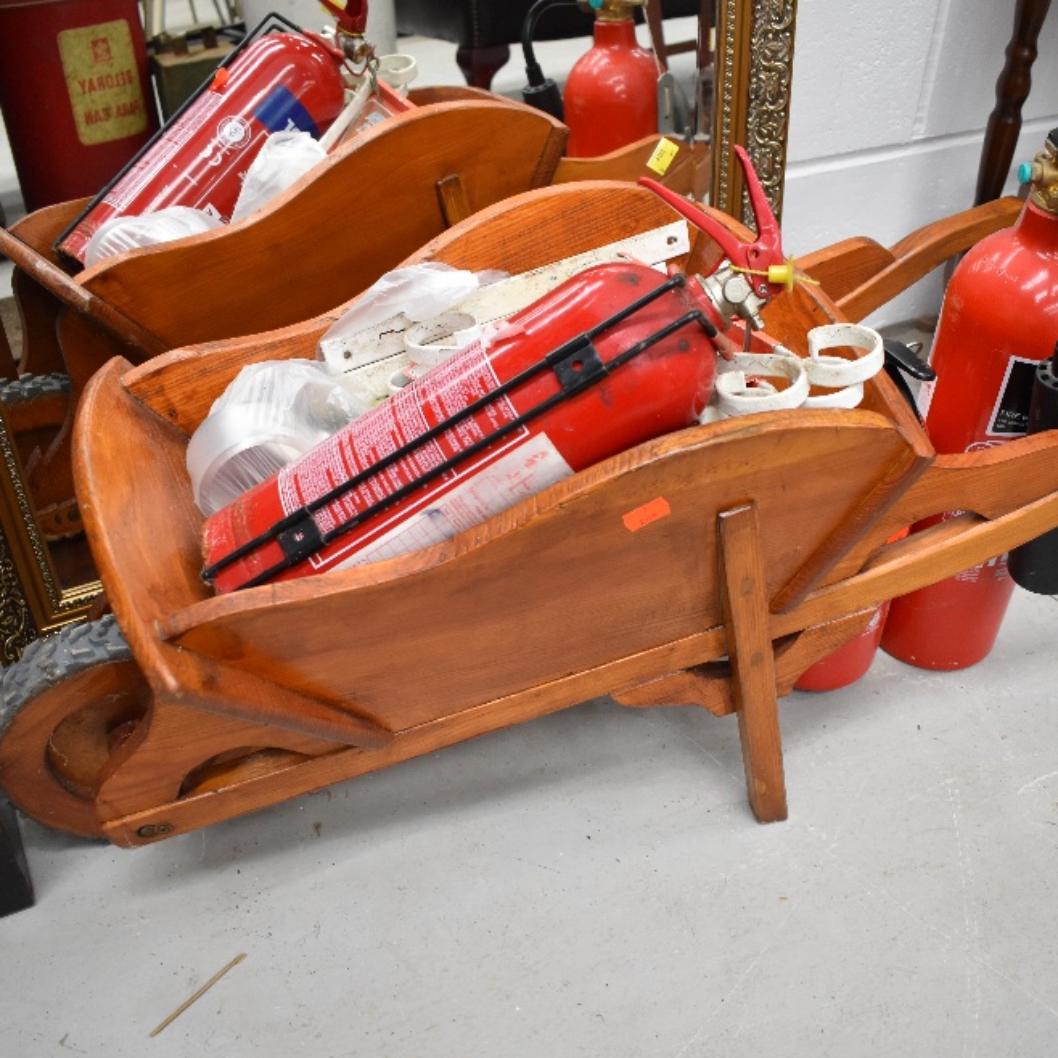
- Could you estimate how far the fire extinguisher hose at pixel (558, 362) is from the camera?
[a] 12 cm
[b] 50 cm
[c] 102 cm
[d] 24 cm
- c
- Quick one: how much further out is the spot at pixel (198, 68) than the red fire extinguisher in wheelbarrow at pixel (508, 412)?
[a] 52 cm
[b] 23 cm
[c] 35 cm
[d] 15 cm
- c
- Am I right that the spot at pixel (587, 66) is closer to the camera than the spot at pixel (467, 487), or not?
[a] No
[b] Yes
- a
